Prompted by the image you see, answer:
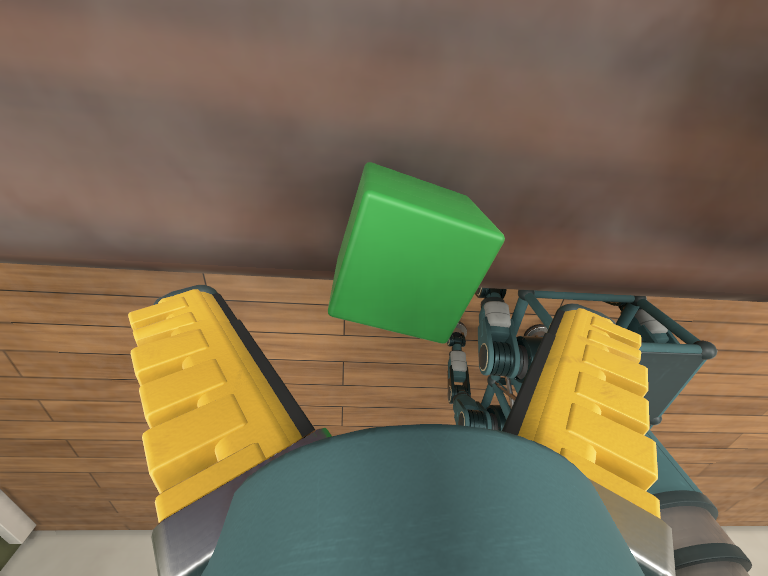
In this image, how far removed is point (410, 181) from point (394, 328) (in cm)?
5.1

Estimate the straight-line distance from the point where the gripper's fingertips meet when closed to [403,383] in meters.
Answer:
1.25

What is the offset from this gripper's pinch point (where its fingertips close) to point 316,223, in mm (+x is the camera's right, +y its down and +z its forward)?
(-30, -42, 14)

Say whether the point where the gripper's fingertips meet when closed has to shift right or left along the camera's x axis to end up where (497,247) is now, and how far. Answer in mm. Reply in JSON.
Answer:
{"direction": "right", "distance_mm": 30}

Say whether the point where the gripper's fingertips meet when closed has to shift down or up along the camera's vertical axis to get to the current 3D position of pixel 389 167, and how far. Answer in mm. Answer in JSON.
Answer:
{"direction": "up", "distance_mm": 61}

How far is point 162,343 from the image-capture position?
0.08 metres

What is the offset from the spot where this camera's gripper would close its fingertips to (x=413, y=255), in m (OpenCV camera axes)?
(0.006, -0.025, -0.024)

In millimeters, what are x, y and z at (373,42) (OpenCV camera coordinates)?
(-3, -78, 101)

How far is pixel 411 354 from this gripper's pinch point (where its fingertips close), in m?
1.14

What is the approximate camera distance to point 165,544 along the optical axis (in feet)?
0.14

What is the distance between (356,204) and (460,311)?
0.157ft

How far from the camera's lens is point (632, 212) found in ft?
0.44

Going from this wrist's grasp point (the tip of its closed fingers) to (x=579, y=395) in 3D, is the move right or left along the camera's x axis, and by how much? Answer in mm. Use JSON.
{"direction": "right", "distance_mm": 43}

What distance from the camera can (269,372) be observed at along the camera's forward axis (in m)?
0.08

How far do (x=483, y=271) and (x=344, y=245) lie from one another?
0.150 ft

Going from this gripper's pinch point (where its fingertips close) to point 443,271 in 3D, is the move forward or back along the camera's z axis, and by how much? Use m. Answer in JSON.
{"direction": "back", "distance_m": 0.021}

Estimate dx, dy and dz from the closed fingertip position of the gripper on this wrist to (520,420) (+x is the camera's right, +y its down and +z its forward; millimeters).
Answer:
(27, 14, -47)

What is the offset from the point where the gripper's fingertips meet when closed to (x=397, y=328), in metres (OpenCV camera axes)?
(0.002, -0.002, -0.011)

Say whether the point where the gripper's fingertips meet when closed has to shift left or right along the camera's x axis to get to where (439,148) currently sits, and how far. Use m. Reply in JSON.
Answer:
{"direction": "right", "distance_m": 0.018}

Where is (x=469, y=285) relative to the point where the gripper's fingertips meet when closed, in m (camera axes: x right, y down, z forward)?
(0.024, -0.016, -0.018)
